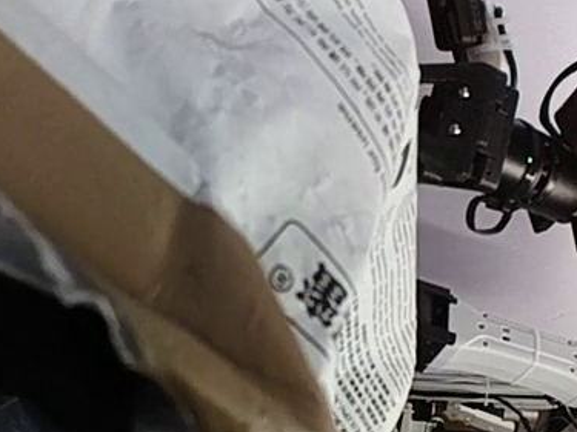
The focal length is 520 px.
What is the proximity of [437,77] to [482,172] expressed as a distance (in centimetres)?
5.7

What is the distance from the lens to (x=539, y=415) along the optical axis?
721 millimetres

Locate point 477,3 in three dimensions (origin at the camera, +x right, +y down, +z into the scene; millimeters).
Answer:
(119, -137, 298)

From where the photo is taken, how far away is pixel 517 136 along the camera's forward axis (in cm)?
30.7

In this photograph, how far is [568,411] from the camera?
1.549 ft

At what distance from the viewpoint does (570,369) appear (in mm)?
459

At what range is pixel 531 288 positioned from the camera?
2.237ft

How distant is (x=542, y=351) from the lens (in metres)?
0.469

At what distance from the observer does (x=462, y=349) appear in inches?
18.17

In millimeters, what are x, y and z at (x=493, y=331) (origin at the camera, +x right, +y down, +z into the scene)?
(203, 110, 477)

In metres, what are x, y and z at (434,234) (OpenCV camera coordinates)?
(0.201, 0.023, 0.694)

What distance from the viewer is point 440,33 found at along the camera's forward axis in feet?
1.040

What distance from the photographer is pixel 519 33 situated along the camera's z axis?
0.551 metres
